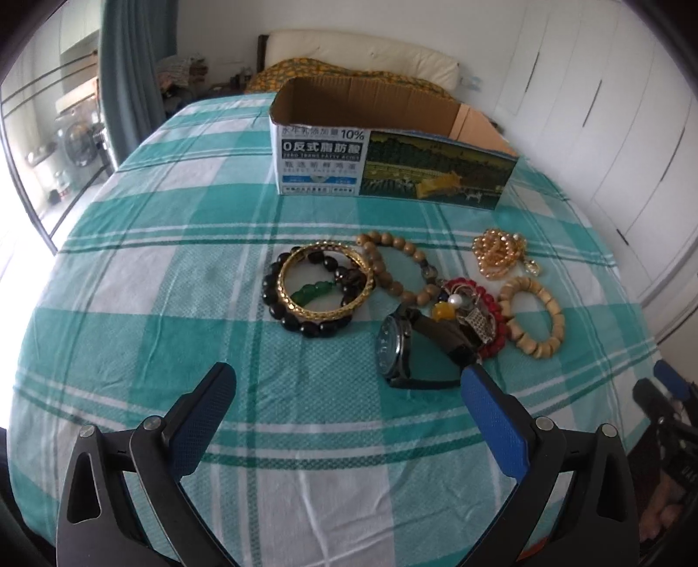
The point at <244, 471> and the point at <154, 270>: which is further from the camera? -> My answer is the point at <154, 270>.
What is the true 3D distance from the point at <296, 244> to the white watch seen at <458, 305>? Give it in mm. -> I don't see a white watch.
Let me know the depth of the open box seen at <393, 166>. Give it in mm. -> The open box seen at <393, 166> sits about 252 millimeters away.
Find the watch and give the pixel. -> <395, 349>
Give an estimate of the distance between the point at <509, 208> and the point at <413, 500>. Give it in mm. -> Estimated: 374 millimeters.
